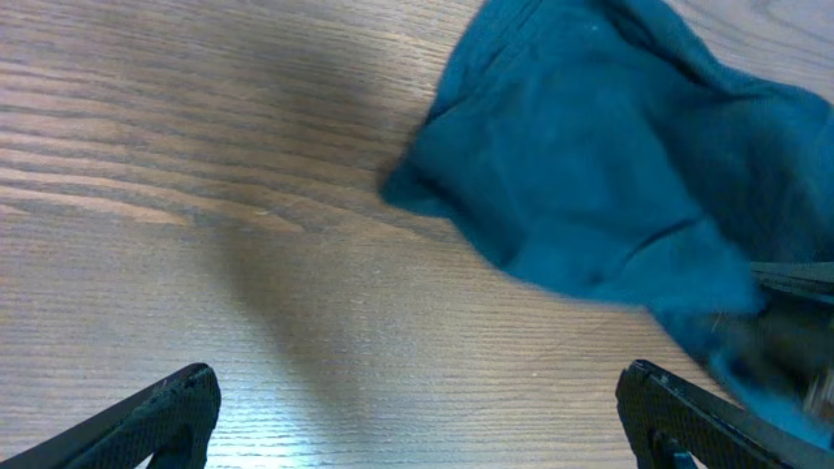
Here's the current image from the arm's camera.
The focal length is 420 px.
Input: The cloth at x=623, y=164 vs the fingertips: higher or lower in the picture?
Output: higher
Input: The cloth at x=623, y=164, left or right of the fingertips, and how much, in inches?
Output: 5.9 in to the right
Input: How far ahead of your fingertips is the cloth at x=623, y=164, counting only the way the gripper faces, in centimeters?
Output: about 23.3 cm
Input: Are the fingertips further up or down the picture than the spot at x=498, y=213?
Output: down
